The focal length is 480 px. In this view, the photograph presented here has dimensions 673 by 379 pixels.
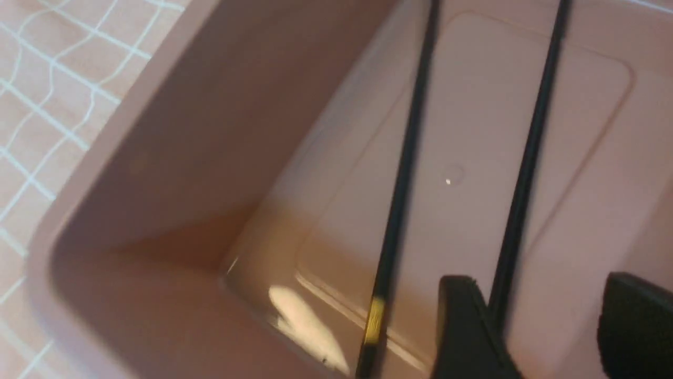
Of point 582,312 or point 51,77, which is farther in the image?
point 51,77

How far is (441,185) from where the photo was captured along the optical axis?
216 millimetres

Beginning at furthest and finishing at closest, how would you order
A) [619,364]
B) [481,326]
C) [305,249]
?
[305,249] > [619,364] > [481,326]

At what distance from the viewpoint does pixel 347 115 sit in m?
0.237

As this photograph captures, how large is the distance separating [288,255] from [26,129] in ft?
0.753

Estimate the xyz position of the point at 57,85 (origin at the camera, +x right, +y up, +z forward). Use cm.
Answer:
(-19.4, 7.6, 33.3)

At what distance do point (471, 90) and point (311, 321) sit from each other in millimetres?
130

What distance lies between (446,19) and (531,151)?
0.078 m

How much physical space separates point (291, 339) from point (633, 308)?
145 mm

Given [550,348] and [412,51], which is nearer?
[550,348]

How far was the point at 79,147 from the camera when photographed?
30.8 cm

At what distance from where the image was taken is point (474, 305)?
0.326ft

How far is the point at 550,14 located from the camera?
0.714 ft

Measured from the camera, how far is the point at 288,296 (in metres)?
0.225

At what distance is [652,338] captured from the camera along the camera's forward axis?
100 millimetres

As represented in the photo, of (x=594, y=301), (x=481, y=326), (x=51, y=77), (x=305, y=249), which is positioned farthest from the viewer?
(x=51, y=77)

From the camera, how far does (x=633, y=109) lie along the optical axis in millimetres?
198

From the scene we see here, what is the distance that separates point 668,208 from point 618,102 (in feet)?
0.156

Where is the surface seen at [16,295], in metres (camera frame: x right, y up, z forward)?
(-0.197, -0.063, 0.294)

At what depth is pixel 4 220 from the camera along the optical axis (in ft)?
1.033

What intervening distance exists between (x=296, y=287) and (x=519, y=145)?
12.0 cm

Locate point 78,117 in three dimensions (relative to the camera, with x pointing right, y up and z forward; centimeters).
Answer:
(-17.1, 5.0, 31.7)

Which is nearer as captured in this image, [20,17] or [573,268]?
[573,268]
